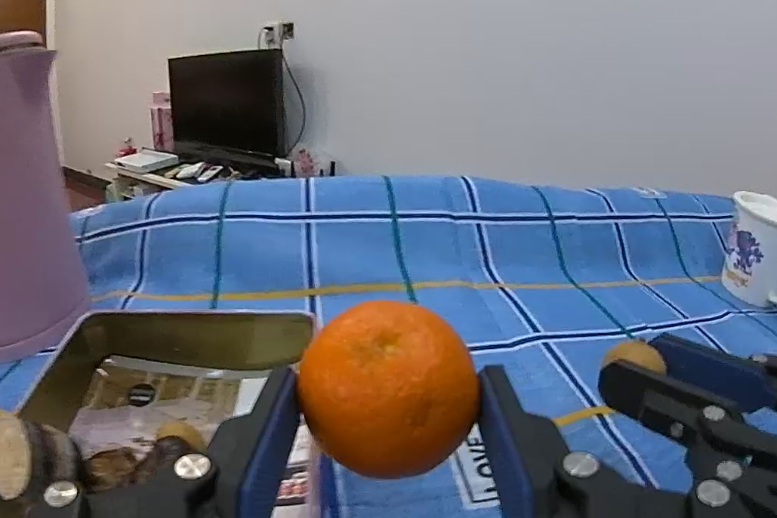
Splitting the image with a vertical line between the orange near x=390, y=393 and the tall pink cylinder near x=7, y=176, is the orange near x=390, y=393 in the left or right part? Right.
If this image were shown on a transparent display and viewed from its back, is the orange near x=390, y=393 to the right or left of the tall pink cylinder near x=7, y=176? Left.
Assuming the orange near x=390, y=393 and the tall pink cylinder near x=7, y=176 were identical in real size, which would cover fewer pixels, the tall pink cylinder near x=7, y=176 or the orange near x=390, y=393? The tall pink cylinder.
